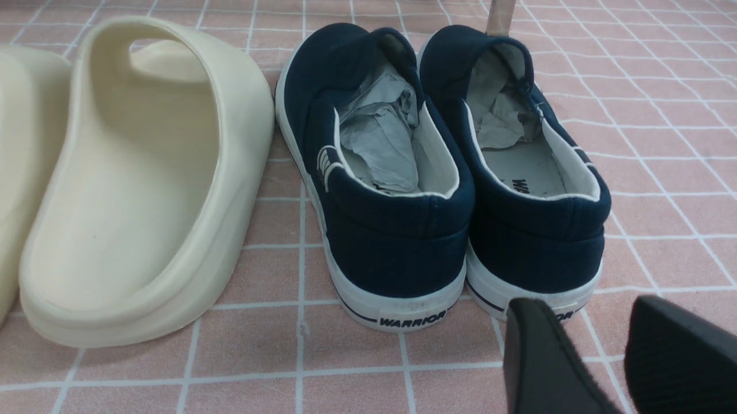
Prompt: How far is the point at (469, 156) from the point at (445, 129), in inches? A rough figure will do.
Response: roughly 1 in

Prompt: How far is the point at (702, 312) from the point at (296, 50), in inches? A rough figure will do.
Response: roughly 12 in

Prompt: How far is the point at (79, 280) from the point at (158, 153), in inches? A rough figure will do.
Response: roughly 4 in

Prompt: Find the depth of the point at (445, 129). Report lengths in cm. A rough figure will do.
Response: roughly 28 cm

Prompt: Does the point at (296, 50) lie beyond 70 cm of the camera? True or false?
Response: false

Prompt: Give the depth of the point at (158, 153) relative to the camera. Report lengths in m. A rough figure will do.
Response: roughly 0.33 m

